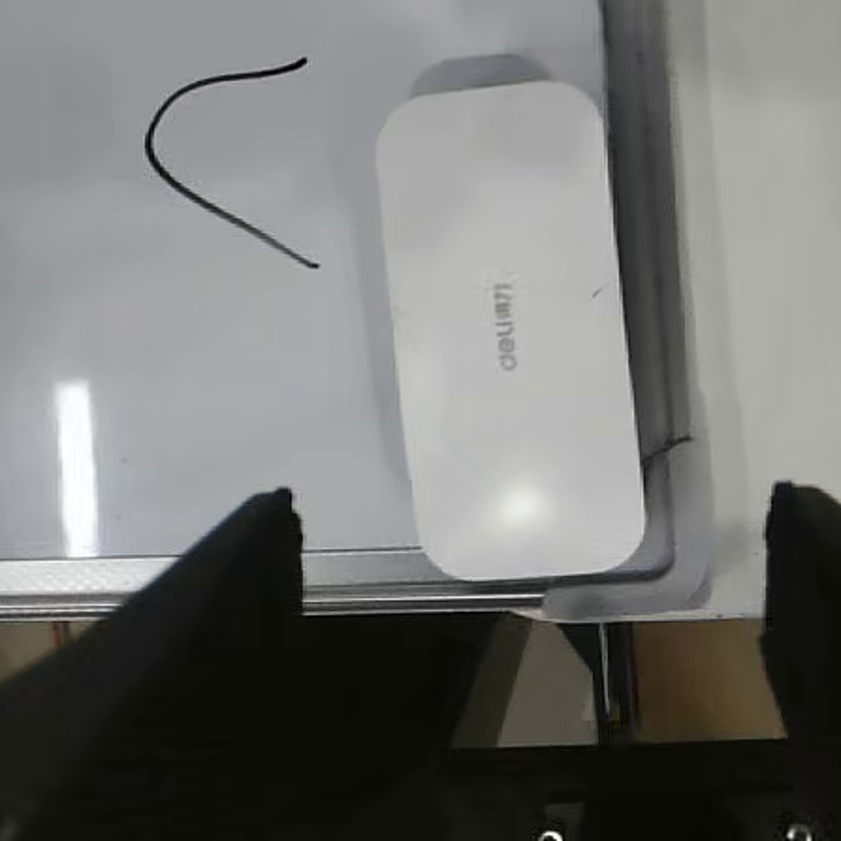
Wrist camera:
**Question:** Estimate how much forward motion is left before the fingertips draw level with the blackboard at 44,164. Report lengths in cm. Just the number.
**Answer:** 18.8

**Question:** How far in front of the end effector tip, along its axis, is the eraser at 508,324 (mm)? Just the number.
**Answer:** 117

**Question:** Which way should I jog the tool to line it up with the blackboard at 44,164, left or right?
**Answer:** left

